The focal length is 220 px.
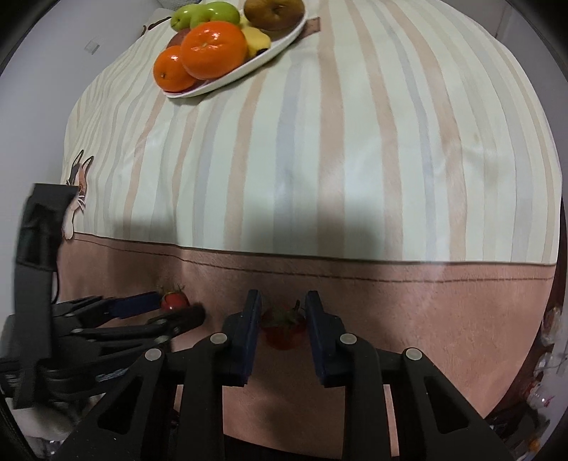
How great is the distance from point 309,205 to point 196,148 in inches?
4.36

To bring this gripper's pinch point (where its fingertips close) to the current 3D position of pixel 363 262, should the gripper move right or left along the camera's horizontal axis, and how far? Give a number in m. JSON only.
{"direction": "right", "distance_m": 0.049}

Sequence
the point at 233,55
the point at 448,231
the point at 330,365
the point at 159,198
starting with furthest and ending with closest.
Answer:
the point at 159,198 → the point at 233,55 → the point at 448,231 → the point at 330,365

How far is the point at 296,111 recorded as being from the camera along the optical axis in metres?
0.14

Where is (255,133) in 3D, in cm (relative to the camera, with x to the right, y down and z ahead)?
(-1.9, -7.9, 14.8)

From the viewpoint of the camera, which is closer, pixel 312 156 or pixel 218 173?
pixel 312 156

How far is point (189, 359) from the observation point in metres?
0.06

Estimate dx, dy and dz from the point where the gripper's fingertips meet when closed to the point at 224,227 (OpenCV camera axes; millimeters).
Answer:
(-43, -46, 28)

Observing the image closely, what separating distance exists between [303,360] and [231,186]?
13.6cm

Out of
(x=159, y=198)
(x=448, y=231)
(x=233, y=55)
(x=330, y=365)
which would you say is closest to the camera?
(x=330, y=365)

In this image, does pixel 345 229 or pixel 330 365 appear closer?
pixel 330 365

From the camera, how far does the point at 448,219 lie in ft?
0.36

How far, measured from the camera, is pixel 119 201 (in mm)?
213

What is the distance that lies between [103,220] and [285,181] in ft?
0.83

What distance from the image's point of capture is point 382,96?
0.383ft

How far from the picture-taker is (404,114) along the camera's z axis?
0.11 metres

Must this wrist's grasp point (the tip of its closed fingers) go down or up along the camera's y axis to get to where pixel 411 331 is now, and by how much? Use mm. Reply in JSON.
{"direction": "down", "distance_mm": 22}

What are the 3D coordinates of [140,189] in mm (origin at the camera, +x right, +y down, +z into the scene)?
(-154, -55, 200)

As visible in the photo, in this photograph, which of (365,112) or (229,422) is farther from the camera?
(229,422)

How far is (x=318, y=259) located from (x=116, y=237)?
0.23 metres

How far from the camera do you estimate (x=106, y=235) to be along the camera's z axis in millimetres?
217

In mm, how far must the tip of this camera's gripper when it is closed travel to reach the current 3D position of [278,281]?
19

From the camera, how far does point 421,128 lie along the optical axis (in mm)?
109

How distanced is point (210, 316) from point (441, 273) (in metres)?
0.17

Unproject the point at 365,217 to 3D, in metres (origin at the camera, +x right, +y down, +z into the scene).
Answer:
(0.051, -0.014, 0.127)

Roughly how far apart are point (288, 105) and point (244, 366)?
163mm

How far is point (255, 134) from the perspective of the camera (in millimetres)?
148
